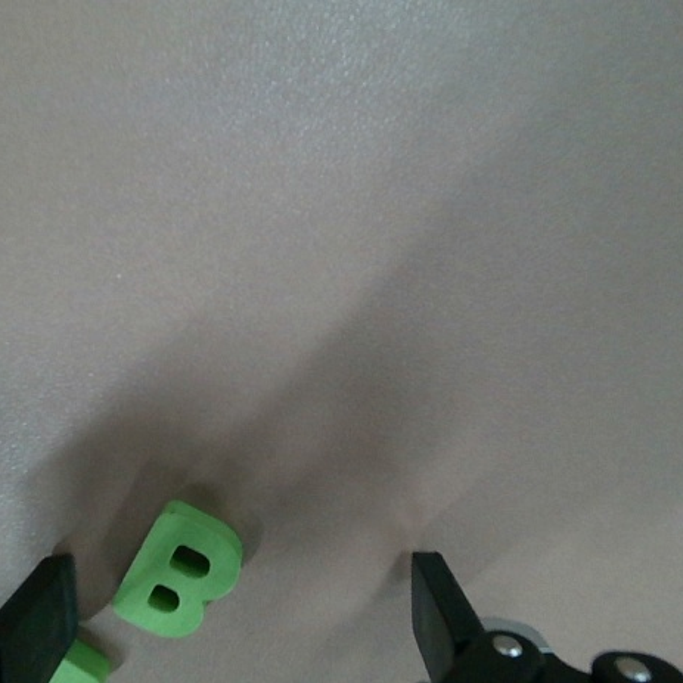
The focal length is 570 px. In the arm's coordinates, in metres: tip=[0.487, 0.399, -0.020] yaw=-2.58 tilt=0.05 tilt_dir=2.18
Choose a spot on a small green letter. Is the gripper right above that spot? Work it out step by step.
Small green letter: at (186, 564)
Spot straight below the gripper: (242, 564)
Offset right in the image ≈ -0.013 m
Offset up in the image ≈ 0.011 m
Image right, in the arm's axes = (cos(yaw), sin(yaw)) = (cos(-2.58), sin(-2.58)) = (-0.846, -0.533)
Image up, in the arm's axes = (-sin(yaw), cos(yaw)) = (0.533, -0.846)
Move = offset right × image right + offset up × image up = -0.013 × (-0.846, -0.533) + 0.011 × (0.533, -0.846) = (0.017, -0.002) m
Target = tip + move = (0.487, 0.399) + (0.017, -0.002) = (0.504, 0.397) m
Length of the move = √(0.017² + (-0.002)²) = 0.017 m
Lined up (within 0.02 m)? 0.017 < 0.02, so yes
